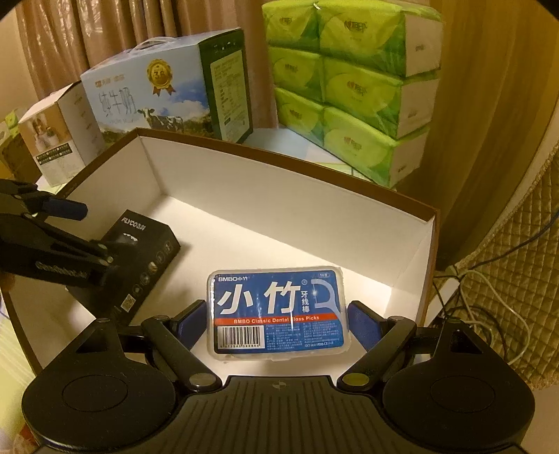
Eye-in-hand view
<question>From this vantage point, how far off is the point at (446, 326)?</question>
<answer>77 millimeters</answer>
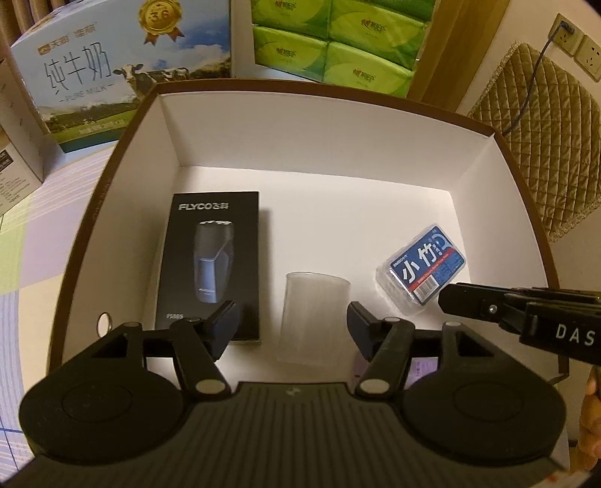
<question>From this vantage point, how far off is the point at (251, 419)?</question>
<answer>50 millimeters</answer>
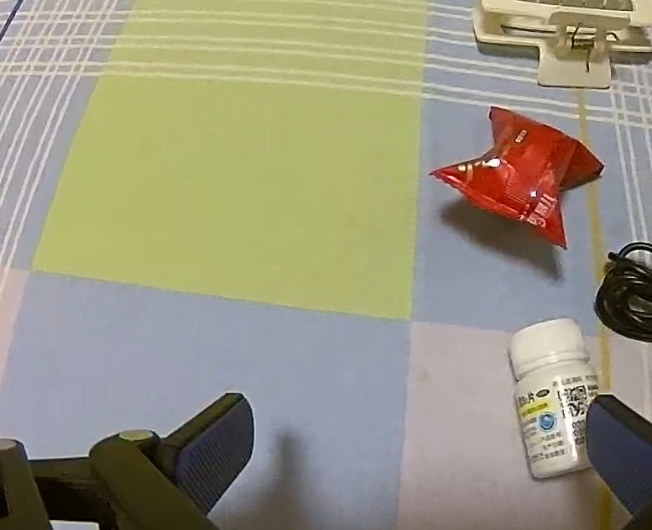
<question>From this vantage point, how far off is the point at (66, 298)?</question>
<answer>222 millimeters</answer>
